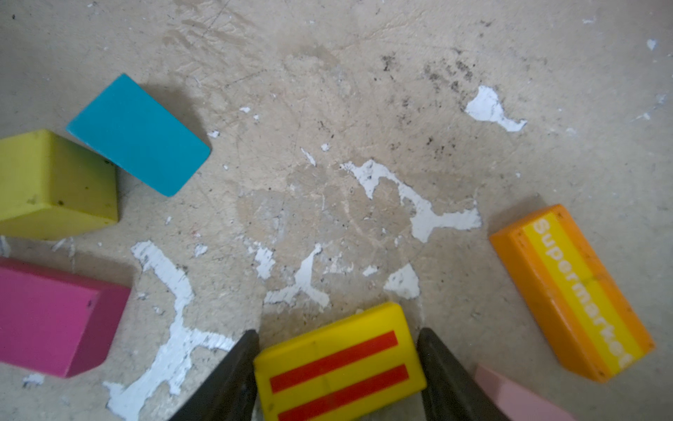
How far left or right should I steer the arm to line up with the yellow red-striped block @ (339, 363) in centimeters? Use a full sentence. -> The lateral offset of the yellow red-striped block @ (339, 363) from the gripper fingertips is 0.2cm to the right.
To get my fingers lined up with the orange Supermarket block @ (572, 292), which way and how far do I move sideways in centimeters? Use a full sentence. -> Measured left/right from the fingertips, the orange Supermarket block @ (572, 292) sits 9.3cm to the right.
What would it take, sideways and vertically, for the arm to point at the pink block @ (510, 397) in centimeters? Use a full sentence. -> Aiming the tool tip at the pink block @ (510, 397) without moving forward requires 6.3cm to the right and 0.6cm down.
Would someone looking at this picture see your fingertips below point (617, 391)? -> No.
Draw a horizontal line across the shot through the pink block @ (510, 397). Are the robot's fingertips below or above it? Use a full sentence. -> The robot's fingertips appear above the pink block @ (510, 397) in the shot.
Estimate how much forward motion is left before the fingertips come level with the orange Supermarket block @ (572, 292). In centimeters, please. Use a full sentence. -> The gripper's remaining advance to be level with the orange Supermarket block @ (572, 292) is 0.6cm.
